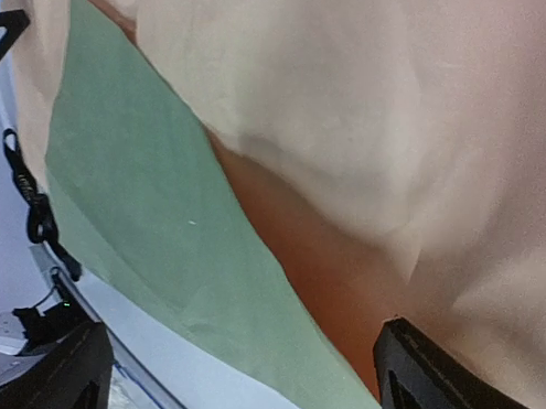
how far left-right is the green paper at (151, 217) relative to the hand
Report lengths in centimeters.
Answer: 5.5 cm left.
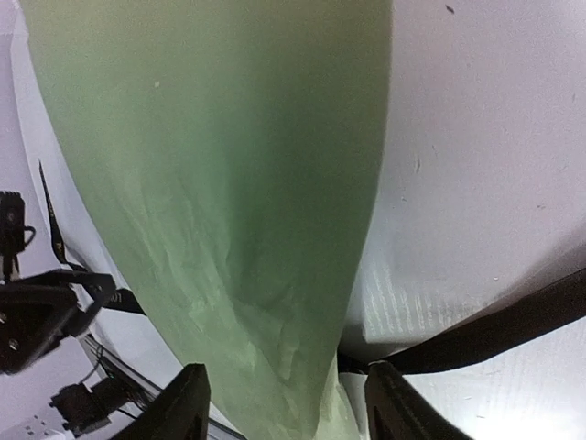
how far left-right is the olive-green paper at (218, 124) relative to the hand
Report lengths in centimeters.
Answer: 3.5 cm left.
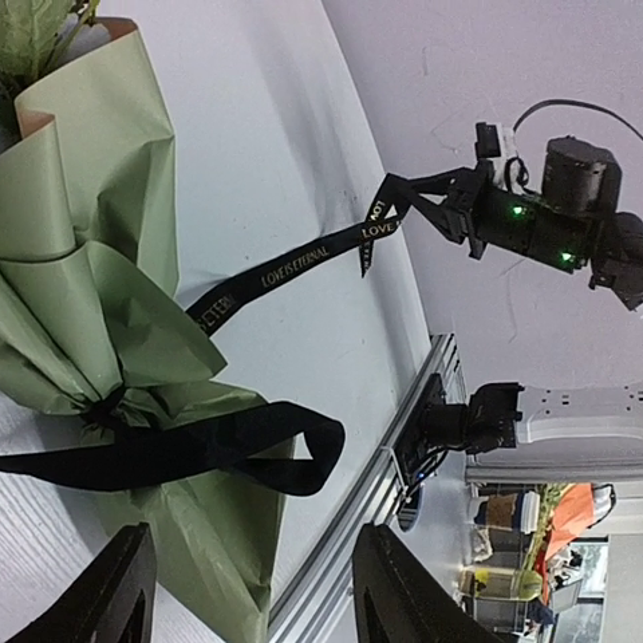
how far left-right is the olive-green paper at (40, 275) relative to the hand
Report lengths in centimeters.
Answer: 9.0 cm left.
